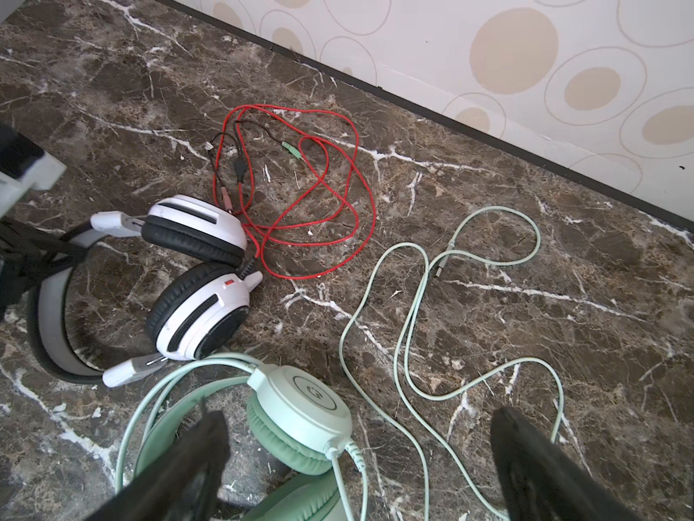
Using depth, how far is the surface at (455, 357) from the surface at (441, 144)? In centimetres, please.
29.2
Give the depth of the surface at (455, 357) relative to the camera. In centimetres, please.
35.5
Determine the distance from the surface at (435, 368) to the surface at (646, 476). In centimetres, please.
26.8
